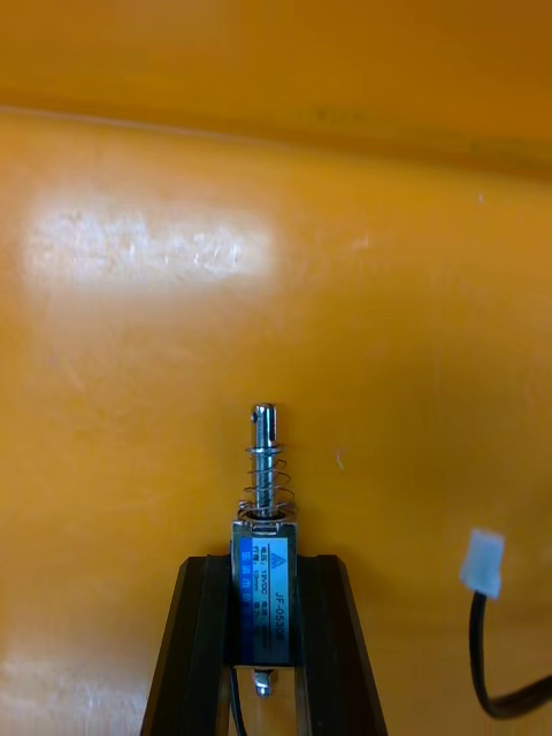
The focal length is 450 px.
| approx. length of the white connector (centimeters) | 1.4 |
